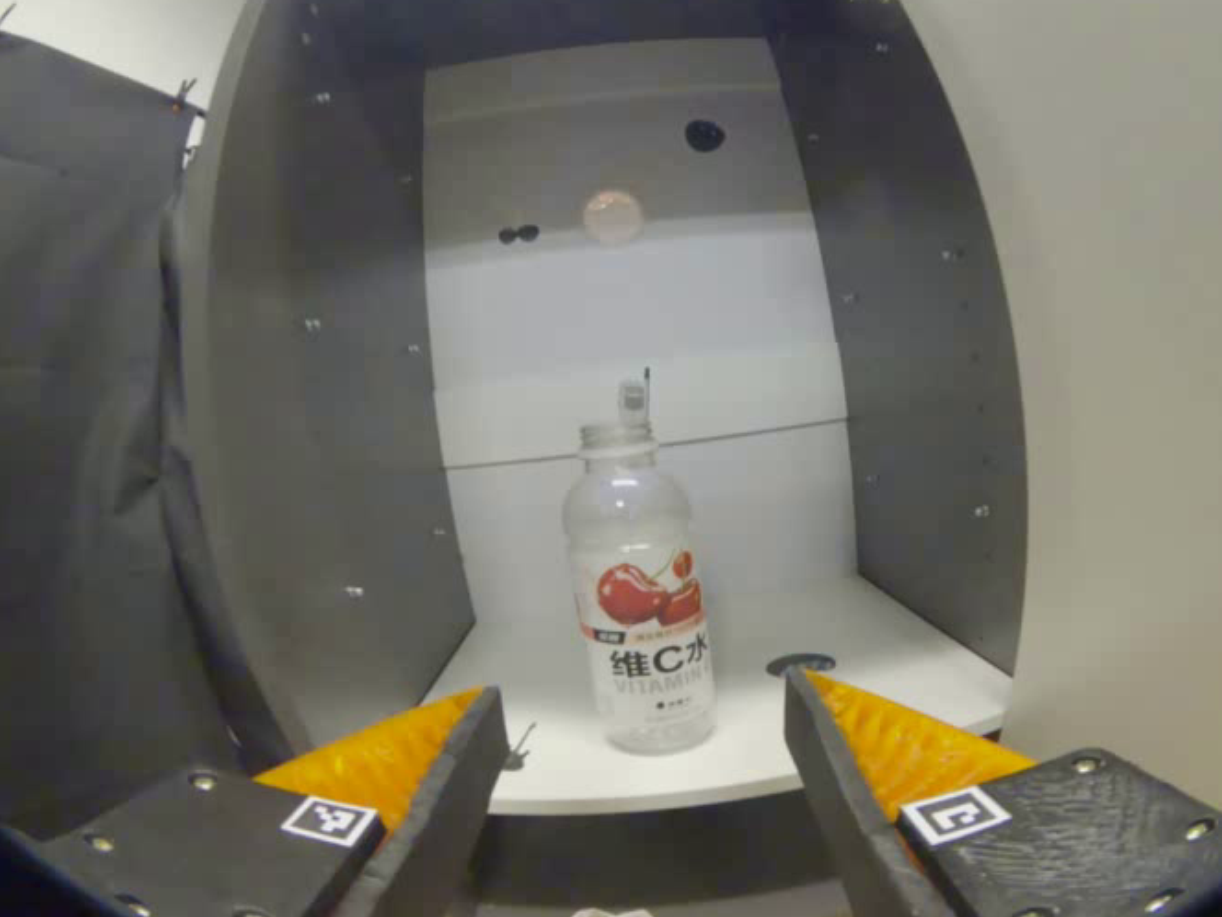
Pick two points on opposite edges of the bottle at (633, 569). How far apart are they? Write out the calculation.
Real size: about 6.1 cm
Opposite edges: (573, 579), (695, 559)
Size in the image = sqrt((695 - 573)^2 + (579 - 559)^2) = 124 px
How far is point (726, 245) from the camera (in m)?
0.541
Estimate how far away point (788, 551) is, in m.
0.516
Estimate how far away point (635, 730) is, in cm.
26.8
